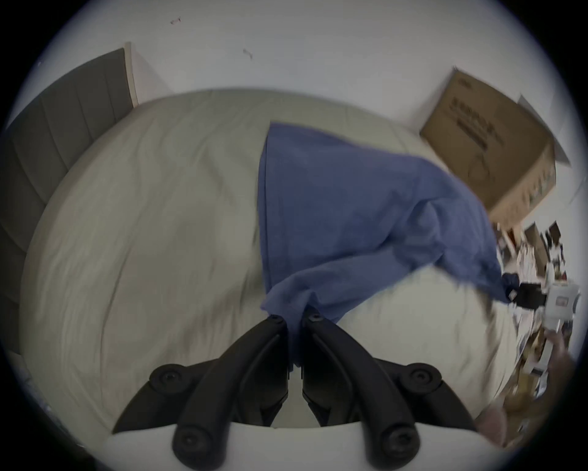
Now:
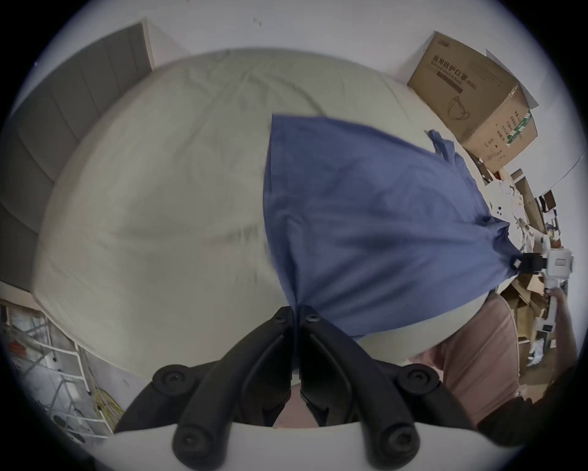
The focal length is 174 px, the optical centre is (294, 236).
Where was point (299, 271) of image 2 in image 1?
moved
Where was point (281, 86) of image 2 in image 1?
[242, 173]
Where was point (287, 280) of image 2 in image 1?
moved
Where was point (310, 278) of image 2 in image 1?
moved
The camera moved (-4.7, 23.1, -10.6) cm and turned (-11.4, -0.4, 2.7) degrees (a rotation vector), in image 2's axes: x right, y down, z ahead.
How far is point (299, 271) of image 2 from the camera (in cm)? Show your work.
Same point in image 1: it moved, so can't triangulate
Depth ≈ 18.1 cm
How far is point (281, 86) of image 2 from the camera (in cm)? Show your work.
Same point in image 1: (242, 173)
Lens distortion: too large to triangulate
Depth ≈ 31.9 cm
